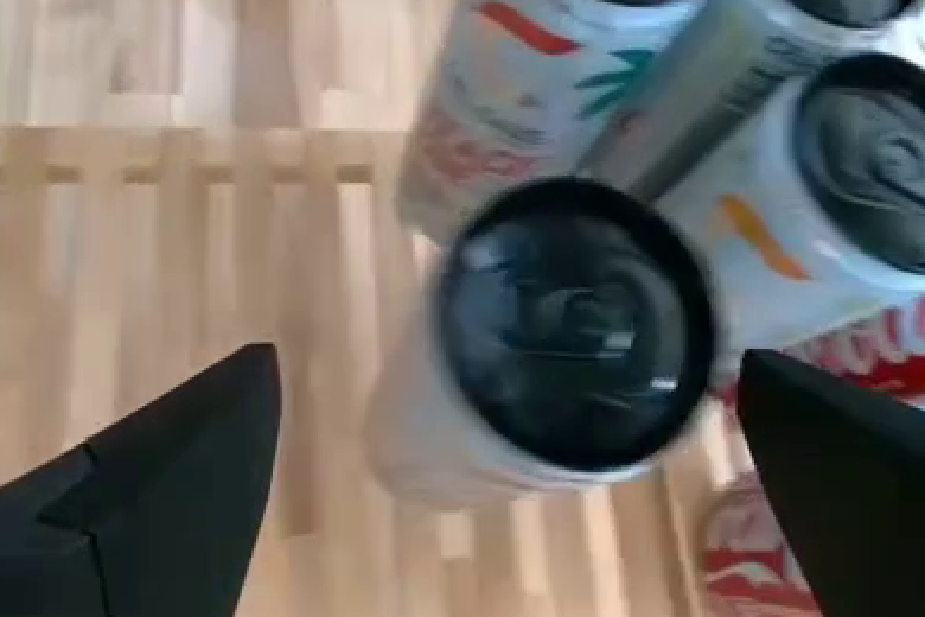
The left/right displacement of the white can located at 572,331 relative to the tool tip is 8 mm to the right.
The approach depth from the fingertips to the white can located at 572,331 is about 16 mm.
